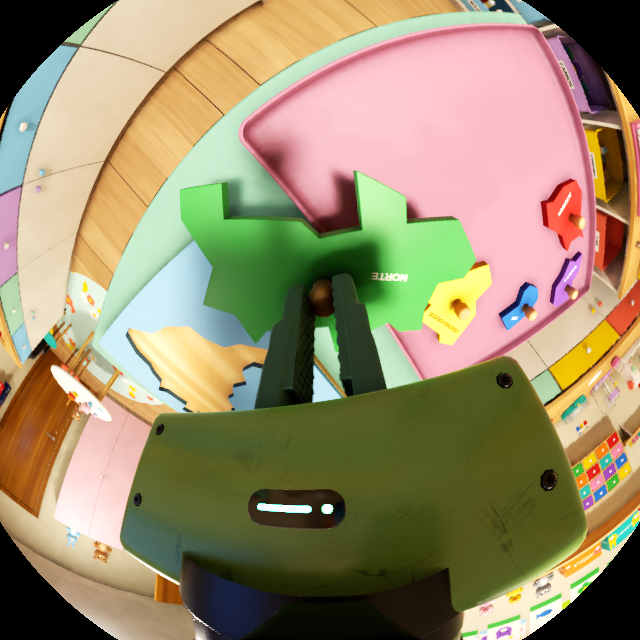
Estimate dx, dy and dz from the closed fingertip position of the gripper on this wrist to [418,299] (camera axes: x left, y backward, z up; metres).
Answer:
(-0.065, 0.000, -0.010)

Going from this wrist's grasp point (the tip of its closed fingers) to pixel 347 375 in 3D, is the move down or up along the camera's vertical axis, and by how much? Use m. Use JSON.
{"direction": "down", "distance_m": 0.041}

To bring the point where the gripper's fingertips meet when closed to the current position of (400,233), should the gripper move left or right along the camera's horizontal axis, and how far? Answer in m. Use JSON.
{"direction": "right", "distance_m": 0.044}

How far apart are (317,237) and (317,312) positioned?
0.042 metres

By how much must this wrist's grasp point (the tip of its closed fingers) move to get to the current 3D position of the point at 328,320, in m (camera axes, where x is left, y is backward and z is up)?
(-0.004, -0.011, -0.024)

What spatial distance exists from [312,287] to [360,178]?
70mm

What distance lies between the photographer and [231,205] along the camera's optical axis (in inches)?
6.68

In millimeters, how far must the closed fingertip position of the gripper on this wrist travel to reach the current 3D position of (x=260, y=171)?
109

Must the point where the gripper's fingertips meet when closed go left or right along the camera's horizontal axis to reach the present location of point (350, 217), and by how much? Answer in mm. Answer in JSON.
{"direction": "right", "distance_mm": 24}

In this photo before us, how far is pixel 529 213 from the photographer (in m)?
0.153

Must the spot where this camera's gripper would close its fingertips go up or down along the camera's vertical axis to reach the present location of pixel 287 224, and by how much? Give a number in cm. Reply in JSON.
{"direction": "up", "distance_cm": 2.8}

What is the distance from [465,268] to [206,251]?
0.167 m

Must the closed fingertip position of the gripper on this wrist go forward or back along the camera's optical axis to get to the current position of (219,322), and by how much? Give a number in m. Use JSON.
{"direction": "forward", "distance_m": 0.078}

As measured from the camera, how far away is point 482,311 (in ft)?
0.769

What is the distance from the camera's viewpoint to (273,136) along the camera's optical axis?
0.435 ft

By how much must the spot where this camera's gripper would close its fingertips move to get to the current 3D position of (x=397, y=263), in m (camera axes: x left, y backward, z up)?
(-0.045, 0.015, 0.010)

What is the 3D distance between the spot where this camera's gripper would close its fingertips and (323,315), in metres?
0.028

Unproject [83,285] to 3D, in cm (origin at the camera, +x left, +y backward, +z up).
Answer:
(175.6, -102.3, 25.6)

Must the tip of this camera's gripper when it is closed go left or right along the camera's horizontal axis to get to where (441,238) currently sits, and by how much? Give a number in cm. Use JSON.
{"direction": "right", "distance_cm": 7.1}

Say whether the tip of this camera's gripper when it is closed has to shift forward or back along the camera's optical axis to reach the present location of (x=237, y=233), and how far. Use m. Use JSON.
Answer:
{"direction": "back", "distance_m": 0.027}
